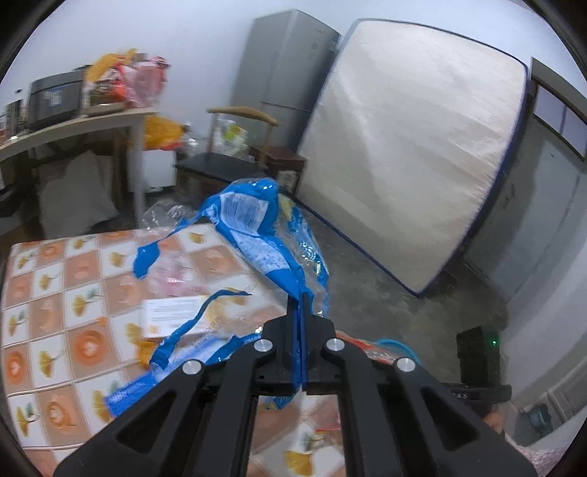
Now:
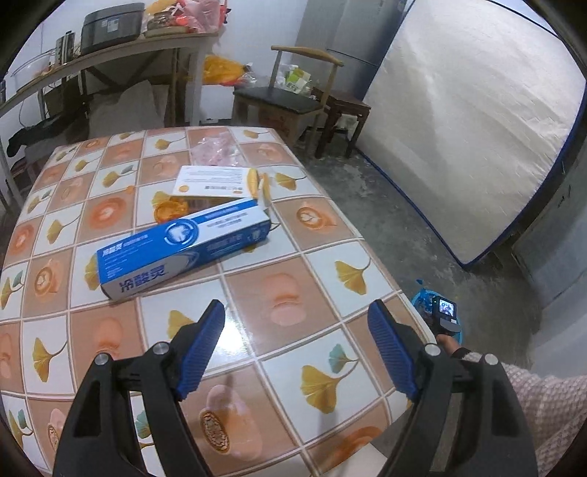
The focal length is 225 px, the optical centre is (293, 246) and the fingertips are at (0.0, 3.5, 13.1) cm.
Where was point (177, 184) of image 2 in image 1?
[145, 322]
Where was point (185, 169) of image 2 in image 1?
[149, 305]
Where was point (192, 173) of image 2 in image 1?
[156, 310]
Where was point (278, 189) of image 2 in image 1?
[232, 307]
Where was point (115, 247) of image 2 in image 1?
[121, 395]
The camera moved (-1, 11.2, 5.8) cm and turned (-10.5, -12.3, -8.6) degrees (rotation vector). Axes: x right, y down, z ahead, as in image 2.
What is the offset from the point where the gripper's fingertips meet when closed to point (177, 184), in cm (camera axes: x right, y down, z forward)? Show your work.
In image 1: (145, 322)
Lens distortion: too large to triangulate
Estimated depth ≈ 25.6 cm
Right of the camera ≈ -15.1 cm
Down from the camera ≈ -8.0 cm
From the fingertips = (right, down, depth) − fingertips = (-15.1, -8.0, 25.6) − (0.0, 3.5, 13.1) = (-15.1, -11.5, 12.5) cm
Between the fingers? no
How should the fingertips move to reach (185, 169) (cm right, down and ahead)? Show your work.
In image 1: (149, 305)
Lens distortion: too large to triangulate
Estimated depth ≈ 27.9 cm
Right of the camera ≈ -15.3 cm
Down from the camera ≈ -10.8 cm
From the fingertips = (right, down, depth) − fingertips = (-15.3, -10.8, 27.9) − (0.0, 3.5, 13.1) = (-15.3, -14.3, 14.8) cm
Between the fingers? no
